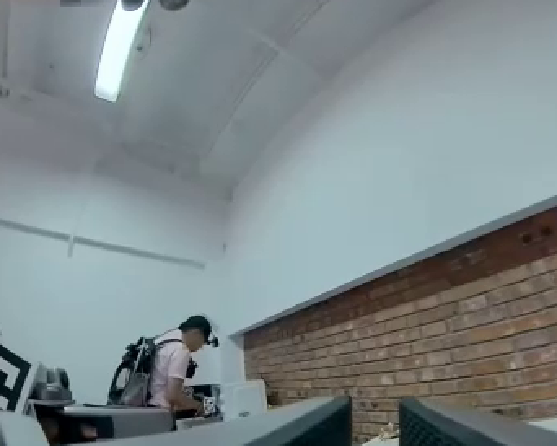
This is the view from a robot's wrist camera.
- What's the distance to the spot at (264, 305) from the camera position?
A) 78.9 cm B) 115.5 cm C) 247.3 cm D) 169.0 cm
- D
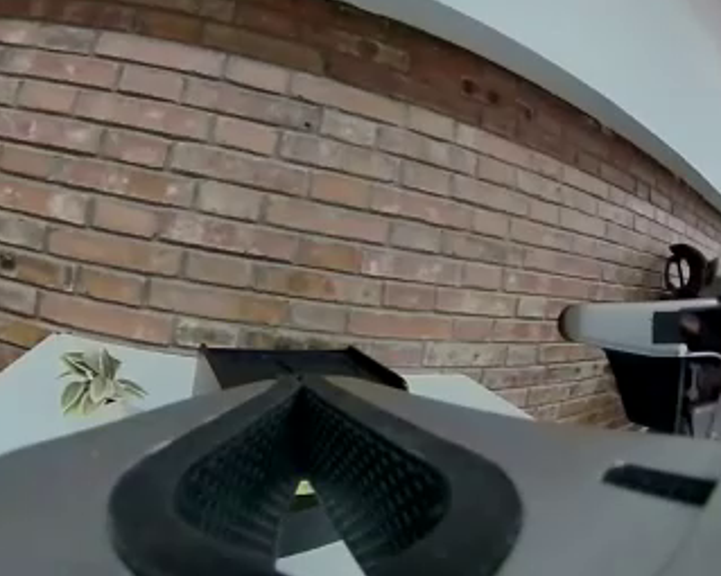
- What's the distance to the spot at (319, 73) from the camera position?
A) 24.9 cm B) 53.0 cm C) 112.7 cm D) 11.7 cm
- B
